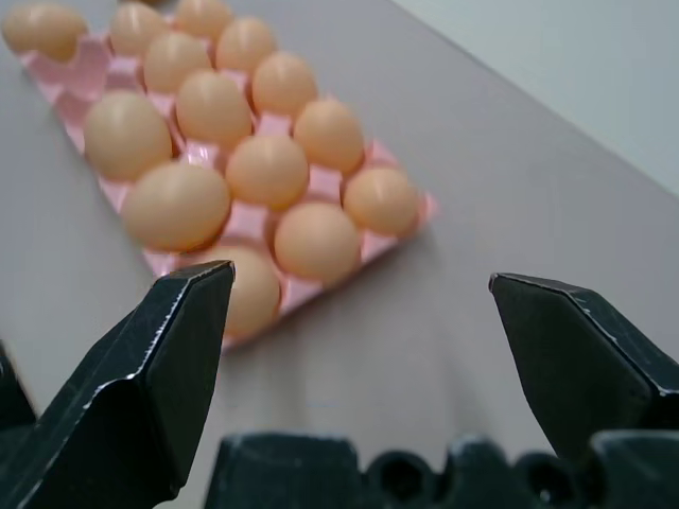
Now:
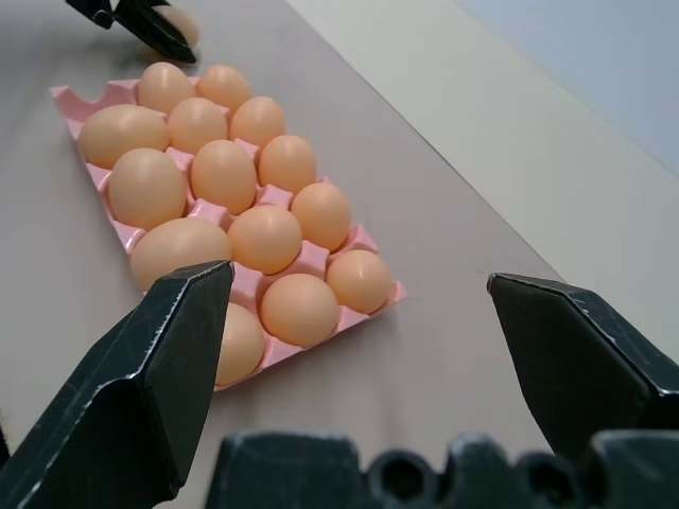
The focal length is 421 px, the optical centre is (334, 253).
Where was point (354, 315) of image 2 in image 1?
[380, 241]
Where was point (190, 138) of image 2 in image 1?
[170, 77]
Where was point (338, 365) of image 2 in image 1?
[372, 299]
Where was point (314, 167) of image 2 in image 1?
[314, 84]
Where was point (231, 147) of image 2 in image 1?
[216, 83]
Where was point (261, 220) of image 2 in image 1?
[259, 156]
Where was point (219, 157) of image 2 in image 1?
[203, 95]
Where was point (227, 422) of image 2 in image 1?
[257, 375]
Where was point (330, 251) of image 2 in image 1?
[343, 173]
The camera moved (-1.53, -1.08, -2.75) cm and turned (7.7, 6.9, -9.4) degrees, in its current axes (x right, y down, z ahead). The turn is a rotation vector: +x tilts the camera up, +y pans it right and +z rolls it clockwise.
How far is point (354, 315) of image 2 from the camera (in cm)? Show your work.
Same point in image 1: (380, 241)
Lens distortion: small
Without the rotation = (380, 241) rotated by (-7.7, -6.9, 9.4) degrees = (326, 301)
Parallax in x = 326 - 354 = -28 px
Pixels from centre = 326 - 334 = -8 px
Depth = (focal length * move right - pixels from centre * move ahead) / parallax = (421 * (-1.53) - (-8) * (-2.75)) / (-28) = (-644.13 - 22) / (-28) = -666.13 / (-28) = 23.8 cm
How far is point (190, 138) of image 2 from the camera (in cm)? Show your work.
Same point in image 1: (170, 77)
Lens distortion: small
Without the rotation = (170, 77) rotated by (-7.7, -6.9, 9.4) degrees = (146, 105)
Parallax in x = 146 - 190 = -44 px
Pixels from centre = 146 - 334 = -188 px
Depth = (focal length * move right - pixels from centre * move ahead) / parallax = (421 * (-1.53) - (-188) * (-2.75)) / (-44) = (-644.13 - 517) / (-44) = -1161.13 / (-44) = 26.4 cm
